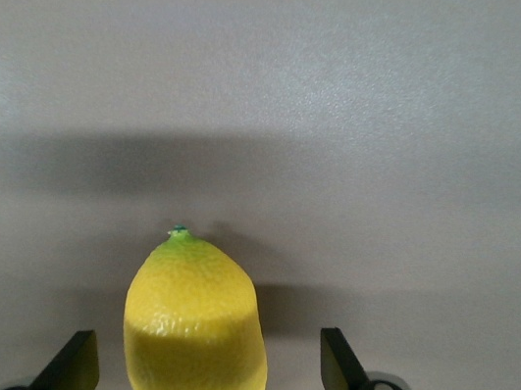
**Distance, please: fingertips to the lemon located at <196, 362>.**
about 0.020 metres

